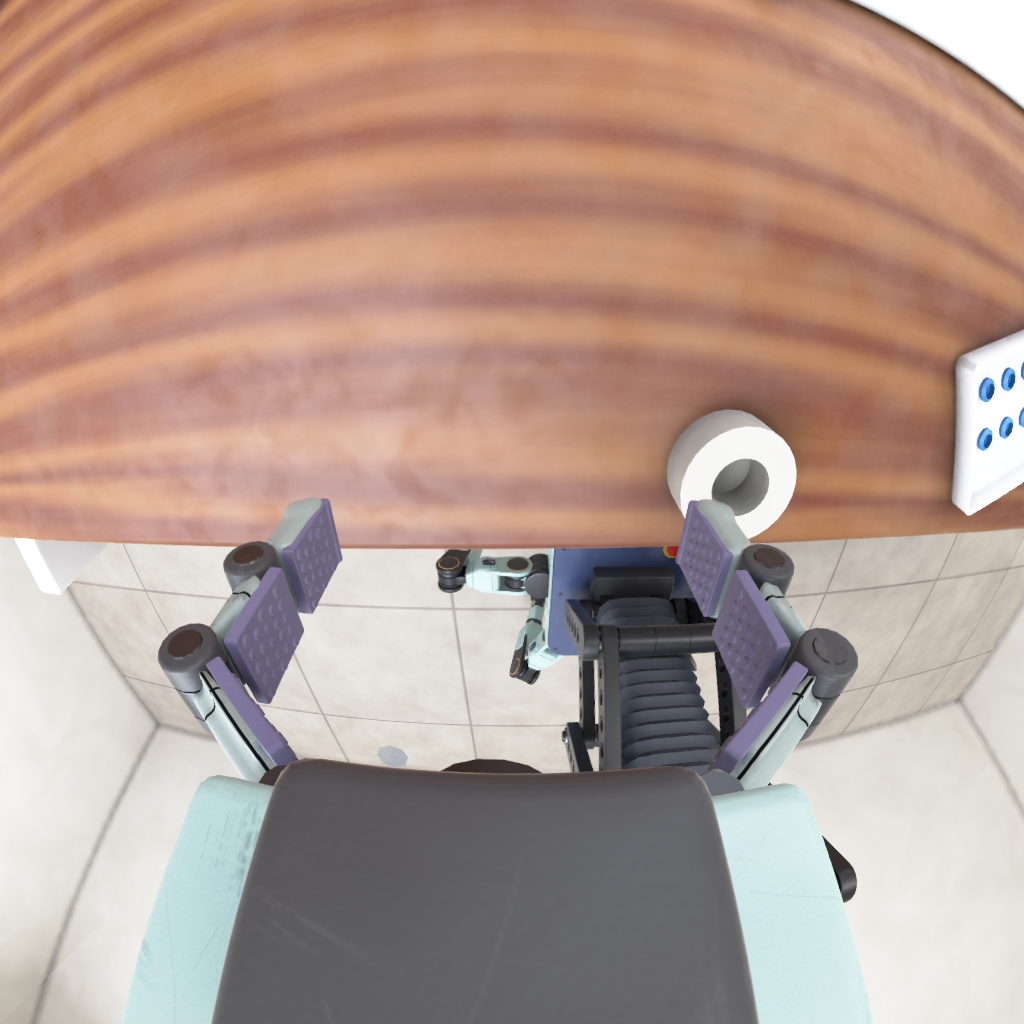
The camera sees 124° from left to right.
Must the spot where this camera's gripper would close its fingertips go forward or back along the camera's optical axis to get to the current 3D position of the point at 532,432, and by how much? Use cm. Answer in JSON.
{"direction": "forward", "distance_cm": 10.0}

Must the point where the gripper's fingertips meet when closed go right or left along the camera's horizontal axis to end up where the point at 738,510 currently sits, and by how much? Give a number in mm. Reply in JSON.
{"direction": "right", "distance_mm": 124}

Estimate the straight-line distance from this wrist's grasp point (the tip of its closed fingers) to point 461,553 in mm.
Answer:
861

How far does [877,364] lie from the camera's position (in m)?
0.21

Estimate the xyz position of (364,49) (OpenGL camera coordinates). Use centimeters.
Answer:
(-7.0, 21.8, -13.8)

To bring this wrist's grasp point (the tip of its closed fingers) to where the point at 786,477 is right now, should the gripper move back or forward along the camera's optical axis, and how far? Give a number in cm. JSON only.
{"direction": "forward", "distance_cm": 8.0}

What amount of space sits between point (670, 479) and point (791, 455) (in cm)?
6.8

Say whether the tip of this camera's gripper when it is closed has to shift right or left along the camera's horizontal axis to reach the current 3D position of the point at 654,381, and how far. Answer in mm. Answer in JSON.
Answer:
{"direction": "right", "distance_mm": 73}

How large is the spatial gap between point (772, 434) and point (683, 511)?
0.201 ft

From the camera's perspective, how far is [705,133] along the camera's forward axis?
15.8 cm

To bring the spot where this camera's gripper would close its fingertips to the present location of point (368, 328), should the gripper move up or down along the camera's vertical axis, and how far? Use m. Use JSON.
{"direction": "up", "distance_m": 0.095}

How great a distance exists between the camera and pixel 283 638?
102 mm

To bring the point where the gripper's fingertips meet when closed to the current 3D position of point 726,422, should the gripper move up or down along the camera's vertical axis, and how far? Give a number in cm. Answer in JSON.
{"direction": "up", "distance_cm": 5.0}

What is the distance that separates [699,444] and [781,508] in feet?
0.21

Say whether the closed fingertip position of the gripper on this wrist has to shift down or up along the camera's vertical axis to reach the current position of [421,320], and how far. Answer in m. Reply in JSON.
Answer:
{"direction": "up", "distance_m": 0.097}

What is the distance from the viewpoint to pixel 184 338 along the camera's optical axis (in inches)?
8.31

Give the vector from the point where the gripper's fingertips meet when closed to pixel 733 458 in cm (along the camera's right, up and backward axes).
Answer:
(11.1, 3.2, -7.6)

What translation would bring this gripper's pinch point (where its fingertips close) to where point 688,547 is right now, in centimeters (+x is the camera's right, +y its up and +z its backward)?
(5.3, -0.5, 0.8)

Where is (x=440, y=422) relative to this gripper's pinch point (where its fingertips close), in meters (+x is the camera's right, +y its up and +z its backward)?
(-0.036, 0.051, -0.098)

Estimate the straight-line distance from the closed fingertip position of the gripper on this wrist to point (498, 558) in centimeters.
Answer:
84.0
